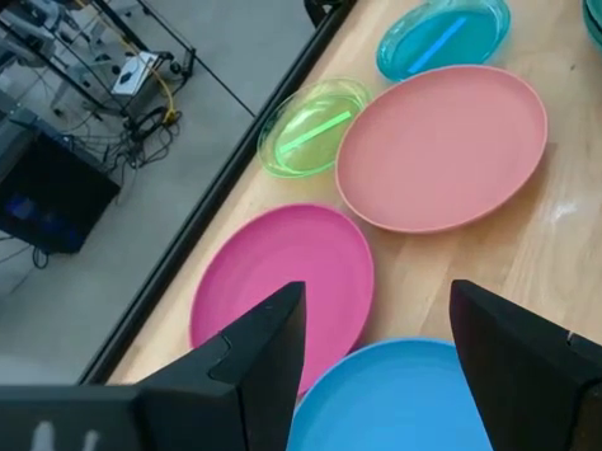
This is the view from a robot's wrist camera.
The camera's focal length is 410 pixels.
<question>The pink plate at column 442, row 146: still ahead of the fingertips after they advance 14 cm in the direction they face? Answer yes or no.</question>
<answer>Yes.</answer>
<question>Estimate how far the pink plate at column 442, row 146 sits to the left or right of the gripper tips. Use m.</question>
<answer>right: 0.093</answer>
